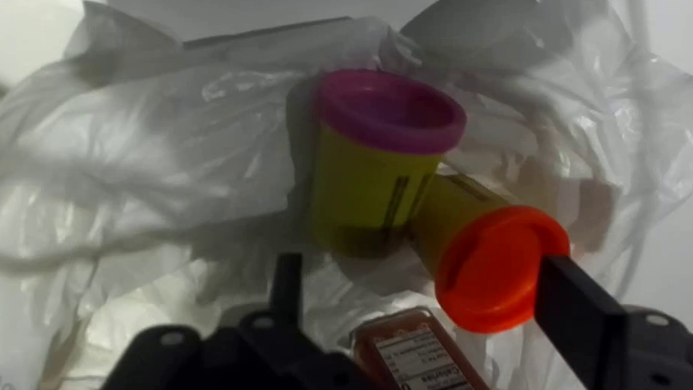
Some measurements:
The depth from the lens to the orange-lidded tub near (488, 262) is 20 cm.
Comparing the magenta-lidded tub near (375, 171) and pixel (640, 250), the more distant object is pixel (640, 250).
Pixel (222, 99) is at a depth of 18 cm.
